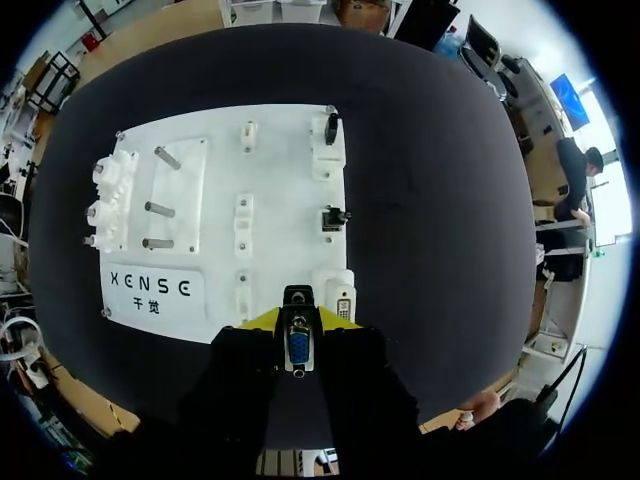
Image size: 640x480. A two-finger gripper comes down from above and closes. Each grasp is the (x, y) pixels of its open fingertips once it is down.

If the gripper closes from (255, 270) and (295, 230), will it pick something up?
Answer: No

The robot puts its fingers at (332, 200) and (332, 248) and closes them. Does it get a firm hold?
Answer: Yes

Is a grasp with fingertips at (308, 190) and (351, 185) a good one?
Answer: No

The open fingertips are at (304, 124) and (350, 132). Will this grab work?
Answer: Yes

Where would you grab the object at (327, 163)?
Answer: [[303, 139], [352, 143]]

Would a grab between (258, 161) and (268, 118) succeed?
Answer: No

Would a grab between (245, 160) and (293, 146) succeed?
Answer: No

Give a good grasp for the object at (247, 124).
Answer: [[233, 137], [266, 136]]

